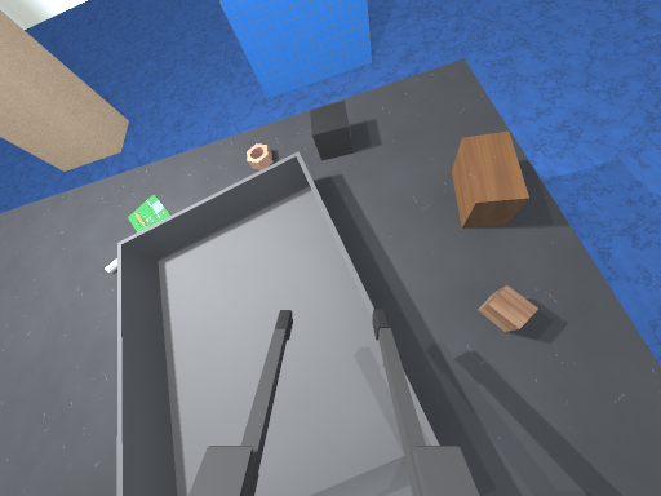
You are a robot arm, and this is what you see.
[request] hey which is further back, the cube located at (331, 131) or the card located at (149, 215)
[reply] The card.
[request] How far does the surface at (333, 29) lie from the point of view of this shot?
[reply] 126.9 centimeters.
[request] How much further from the camera does the surface at (140, 388) appear to be than the block located at (508, 309)?
[reply] 4.2 centimeters.
[request] Give me the range from the camera to the nut located at (256, 154).
[reply] 37.2 centimeters.
[request] What's the straight distance from the card located at (149, 215) over to the nut located at (256, 154)?
[reply] 19.3 centimeters.
[request] What is the true 3D distance from the cube located at (331, 131) to the bin located at (220, 336)?
[reply] 27.4 centimeters.
[request] camera distance: the surface at (190, 335) less than the surface at (406, 66)?
[reply] Yes.
[request] closer one? the bin located at (220, 336) / the surface at (461, 335)
[reply] The surface at (461, 335).
